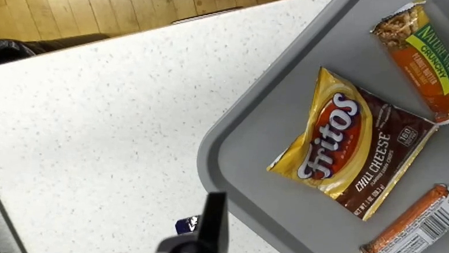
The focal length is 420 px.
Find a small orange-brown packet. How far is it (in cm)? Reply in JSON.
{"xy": [423, 222], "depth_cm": 44.4}
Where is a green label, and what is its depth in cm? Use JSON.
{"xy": [423, 40], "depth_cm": 37.4}
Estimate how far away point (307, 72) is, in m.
0.411
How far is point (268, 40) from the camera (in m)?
0.403
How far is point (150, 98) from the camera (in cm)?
42.5
